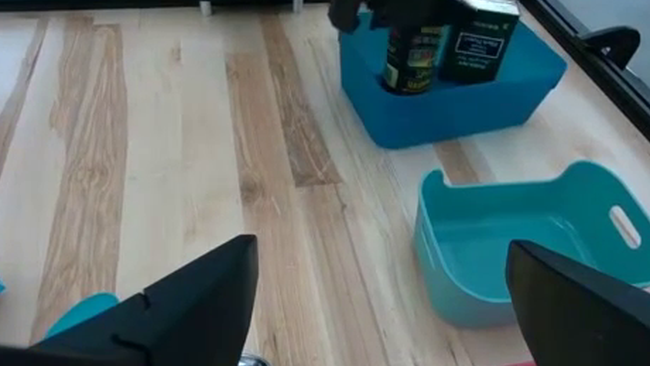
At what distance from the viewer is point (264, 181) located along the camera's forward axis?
373mm

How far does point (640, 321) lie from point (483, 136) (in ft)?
1.260

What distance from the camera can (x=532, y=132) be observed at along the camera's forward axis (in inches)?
17.27

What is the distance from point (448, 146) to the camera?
0.417 m

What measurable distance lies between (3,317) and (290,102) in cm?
27.5

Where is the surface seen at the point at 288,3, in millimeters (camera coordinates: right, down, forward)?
(-43, -217, 554)

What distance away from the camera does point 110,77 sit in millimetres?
443

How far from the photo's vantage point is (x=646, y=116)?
447 mm

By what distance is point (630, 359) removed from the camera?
0.066 meters

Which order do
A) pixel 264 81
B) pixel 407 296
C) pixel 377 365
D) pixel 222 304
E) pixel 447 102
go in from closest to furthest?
pixel 222 304 < pixel 377 365 < pixel 407 296 < pixel 447 102 < pixel 264 81

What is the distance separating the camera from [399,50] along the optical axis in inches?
15.78

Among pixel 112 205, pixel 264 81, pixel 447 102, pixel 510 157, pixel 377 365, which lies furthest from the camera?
pixel 264 81

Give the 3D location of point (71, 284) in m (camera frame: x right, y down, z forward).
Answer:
(-0.165, 0.066, 0.305)

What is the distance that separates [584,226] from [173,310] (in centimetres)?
35.6

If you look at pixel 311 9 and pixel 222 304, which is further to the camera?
pixel 311 9

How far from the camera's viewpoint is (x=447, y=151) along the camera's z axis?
41.1cm

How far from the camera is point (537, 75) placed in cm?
39.0

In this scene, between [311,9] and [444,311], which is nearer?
[444,311]

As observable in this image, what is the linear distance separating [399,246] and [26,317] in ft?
0.813

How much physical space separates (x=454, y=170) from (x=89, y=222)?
292mm

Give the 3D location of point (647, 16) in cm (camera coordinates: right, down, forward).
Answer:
(184.3, -95.1, 251.4)

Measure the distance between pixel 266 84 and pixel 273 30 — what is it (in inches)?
3.83

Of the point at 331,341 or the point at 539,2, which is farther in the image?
the point at 539,2
